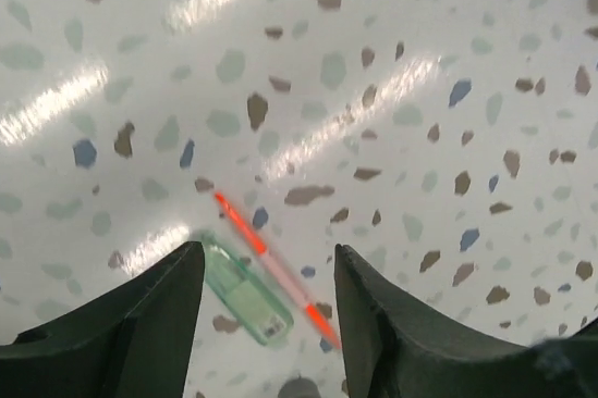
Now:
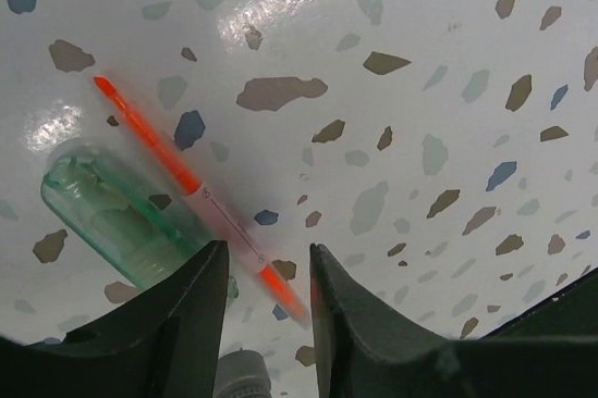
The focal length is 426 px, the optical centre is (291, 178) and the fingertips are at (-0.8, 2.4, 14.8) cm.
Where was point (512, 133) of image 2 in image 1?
[466, 209]
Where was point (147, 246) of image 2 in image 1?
[239, 285]
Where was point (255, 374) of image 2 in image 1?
[309, 392]
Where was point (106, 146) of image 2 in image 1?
[218, 229]
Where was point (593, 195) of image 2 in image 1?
[557, 253]
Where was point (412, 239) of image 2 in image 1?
[413, 288]
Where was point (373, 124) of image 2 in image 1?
[366, 210]
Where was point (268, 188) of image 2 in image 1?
[307, 252]
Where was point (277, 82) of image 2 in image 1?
[305, 189]
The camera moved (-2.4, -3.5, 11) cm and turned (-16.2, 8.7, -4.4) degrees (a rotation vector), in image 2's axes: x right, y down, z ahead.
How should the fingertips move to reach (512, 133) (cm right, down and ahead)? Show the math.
In image 1: (466, 209)
Lens distortion: small
With the camera's turn undone = (466, 209) rotated by (16.2, -8.7, 4.4) degrees = (398, 99)
Shift in x = 398 − 512 = -114 px
Pixels from centre = 398 − 291 = 107 px
Depth = (focal length × move right − pixels from centre × move ahead) ÷ shift = (426 × (-2.4) − 107 × 11) ÷ (-114) = (-1022.4 − 1177) ÷ (-114) = -2199.4 ÷ (-114) = 19.3 cm
Right of the camera = (x − centre x) × depth ÷ focal length = (512 − 291) × 19.3 ÷ 426 = 10.0 cm
Down from the camera = (y − centre y) × depth ÷ focal length = (133 − 178) × 19.3 ÷ 426 = -2.0 cm
Offset = (right, down, depth) − fingertips = (10.0, -2.0, 19.3) − (-0.8, 2.4, 14.8) = (10.8, -4.4, 4.5) cm
Between the fingers? no
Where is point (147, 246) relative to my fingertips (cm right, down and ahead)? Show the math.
In image 1: (239, 285)
Lens distortion: small
With the camera's turn undone = (239, 285) rotated by (16.2, -8.7, 4.4) degrees = (170, 157)
Shift in y = 157 − 246 = -89 px
Pixels from centre = 157 − 178 = -21 px
Depth = (focal length × move down − pixels from centre × move ahead) ÷ shift = (426 × (-3.5) − (-21) × 11) ÷ (-89) = (-1491 − (-231)) ÷ (-89) = -1260 ÷ (-89) = 14.2 cm
Right of the camera = (x − centre x) × depth ÷ focal length = (147 − 291) × 14.2 ÷ 426 = -4.8 cm
Down from the camera = (y − centre y) × depth ÷ focal length = (246 − 178) × 14.2 ÷ 426 = 2.3 cm
Offset = (right, down, depth) − fingertips = (-4.8, 2.3, 14.2) − (-0.8, 2.4, 14.8) = (-4.0, -0.1, -0.6) cm
Between the fingers? maybe
